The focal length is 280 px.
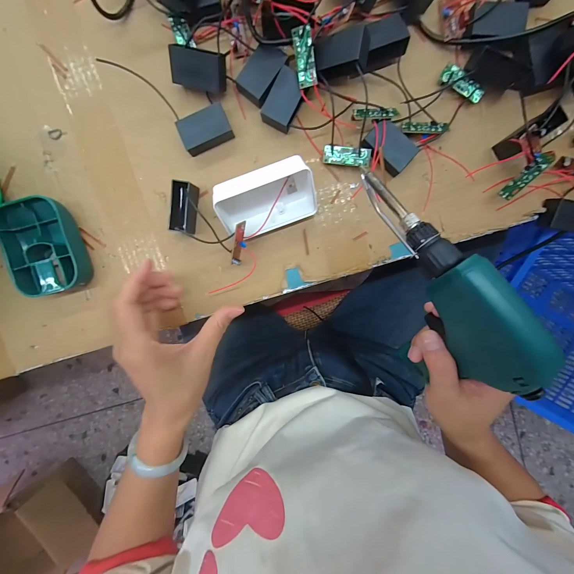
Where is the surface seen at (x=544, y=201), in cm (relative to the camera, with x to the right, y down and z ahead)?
(26.6, -8.8, 28.4)

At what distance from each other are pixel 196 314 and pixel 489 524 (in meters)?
0.301

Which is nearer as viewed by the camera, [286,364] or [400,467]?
[400,467]

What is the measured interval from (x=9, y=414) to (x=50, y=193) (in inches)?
52.78

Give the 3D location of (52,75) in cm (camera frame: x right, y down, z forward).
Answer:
(-23.4, -21.1, 27.5)

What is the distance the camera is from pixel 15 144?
0.921ft

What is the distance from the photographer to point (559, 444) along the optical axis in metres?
1.111

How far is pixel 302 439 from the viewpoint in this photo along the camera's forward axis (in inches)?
10.34

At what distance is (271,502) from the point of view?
0.199m

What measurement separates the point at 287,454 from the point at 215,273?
0.617 feet

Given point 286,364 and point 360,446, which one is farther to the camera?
point 286,364

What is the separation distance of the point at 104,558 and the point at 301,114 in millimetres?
479

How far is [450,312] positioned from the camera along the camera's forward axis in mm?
195

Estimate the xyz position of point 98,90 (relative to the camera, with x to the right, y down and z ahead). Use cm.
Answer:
(-18.7, -19.5, 27.3)

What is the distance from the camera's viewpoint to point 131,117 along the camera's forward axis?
0.910 feet

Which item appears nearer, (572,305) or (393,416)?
(393,416)

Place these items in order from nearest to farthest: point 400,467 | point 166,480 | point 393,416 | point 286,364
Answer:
1. point 400,467
2. point 166,480
3. point 393,416
4. point 286,364

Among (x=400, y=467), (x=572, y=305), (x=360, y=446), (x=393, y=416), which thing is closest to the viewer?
(x=400, y=467)

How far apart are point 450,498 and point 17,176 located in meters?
0.489

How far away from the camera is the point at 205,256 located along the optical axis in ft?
0.973

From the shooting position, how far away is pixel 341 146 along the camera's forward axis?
272 millimetres

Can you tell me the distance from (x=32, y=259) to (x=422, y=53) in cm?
43.7

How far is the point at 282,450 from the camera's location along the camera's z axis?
0.807ft
